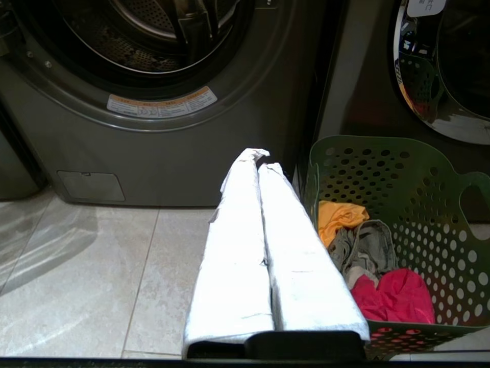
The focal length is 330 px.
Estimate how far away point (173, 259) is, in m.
0.836
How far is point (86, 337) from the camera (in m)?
0.709
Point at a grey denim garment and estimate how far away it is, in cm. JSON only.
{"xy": [361, 247], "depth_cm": 79.0}
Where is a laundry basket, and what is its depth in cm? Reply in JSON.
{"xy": [386, 174], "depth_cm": 72.9}
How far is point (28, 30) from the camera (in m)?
0.610
